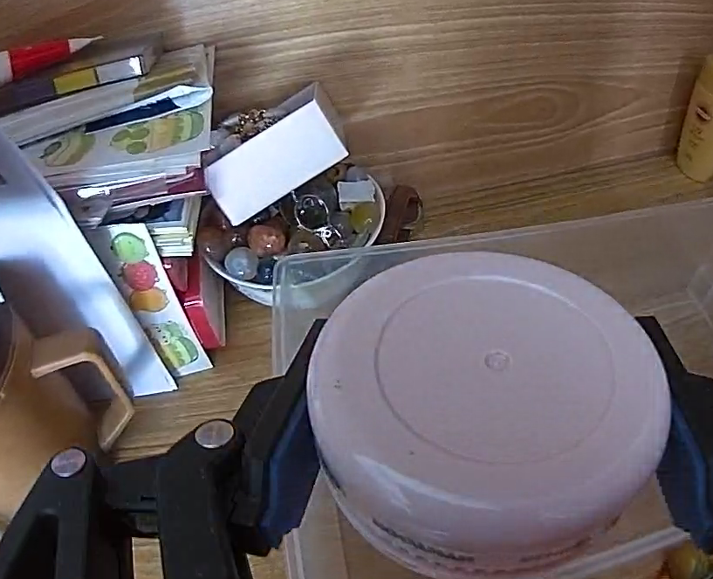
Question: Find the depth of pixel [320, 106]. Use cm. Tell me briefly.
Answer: About 27.0 centimeters.

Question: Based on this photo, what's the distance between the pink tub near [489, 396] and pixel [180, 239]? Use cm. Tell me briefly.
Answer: I get 20.7 centimeters.

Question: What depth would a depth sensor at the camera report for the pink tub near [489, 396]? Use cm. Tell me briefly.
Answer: Somewhere near 8.4 centimeters.

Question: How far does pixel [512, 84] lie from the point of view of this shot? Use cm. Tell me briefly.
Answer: About 33.4 centimeters.

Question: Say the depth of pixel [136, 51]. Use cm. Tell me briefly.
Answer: The camera is 24.5 centimeters from pixel [136, 51].

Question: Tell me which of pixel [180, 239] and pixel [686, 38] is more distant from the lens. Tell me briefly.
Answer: Farther: pixel [686, 38]

